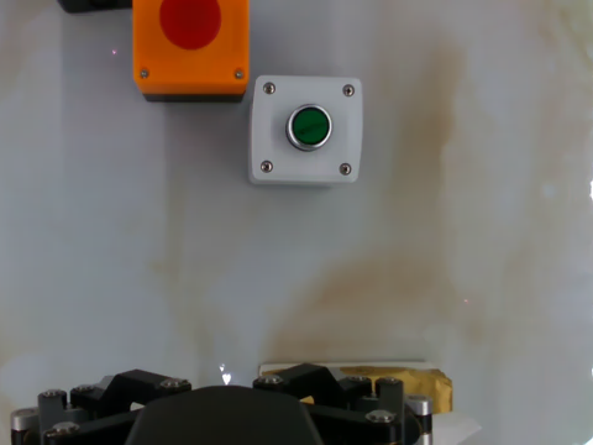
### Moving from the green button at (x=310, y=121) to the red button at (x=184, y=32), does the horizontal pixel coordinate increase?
No.

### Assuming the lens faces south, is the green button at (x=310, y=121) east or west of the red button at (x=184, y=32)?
West.

